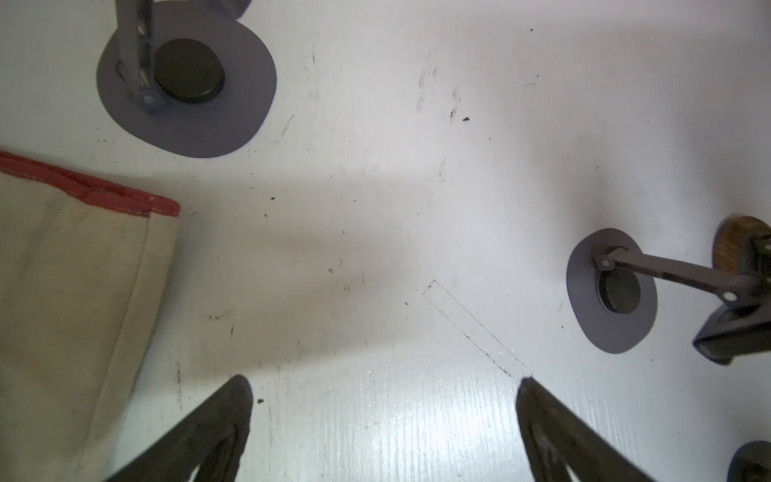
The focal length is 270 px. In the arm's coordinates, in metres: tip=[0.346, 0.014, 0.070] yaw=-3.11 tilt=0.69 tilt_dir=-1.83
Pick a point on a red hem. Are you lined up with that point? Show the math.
Red hem: at (100, 193)
Spot straight below the gripper: (357, 359)
Gap right in the image ≈ -0.122 m
Gap up in the image ≈ 0.076 m
Image right, in the arm's axes = (cos(yaw), sin(yaw)) = (cos(-3.11), sin(-3.11)) = (-1.000, -0.032)
Image up, in the arm's axes = (-sin(yaw), cos(yaw)) = (0.032, -1.000)
Move = gap right × image right + gap up × image up = -0.122 × (-1.000, -0.032) + 0.076 × (0.032, -1.000) = (0.124, -0.072) m
Goal = tip + move = (0.346, 0.014) + (0.124, -0.072) = (0.470, -0.058) m
Length of the move = √(0.124² + (-0.072)²) = 0.143 m
Lined up (within 0.02 m)? 0.143 ≥ 0.02, so no
